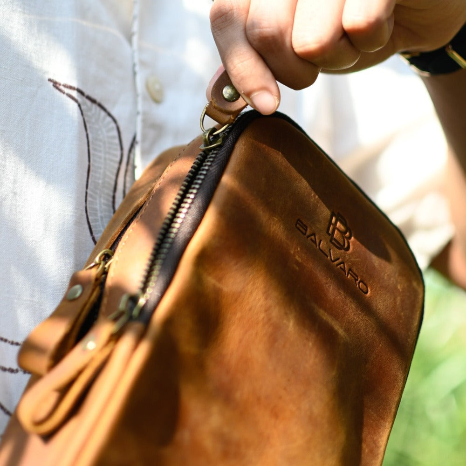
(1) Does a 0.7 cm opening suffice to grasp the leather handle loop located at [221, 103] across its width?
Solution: no
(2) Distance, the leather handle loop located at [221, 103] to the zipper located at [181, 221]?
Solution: 6.0 cm
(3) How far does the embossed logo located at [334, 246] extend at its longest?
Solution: 4.9 cm
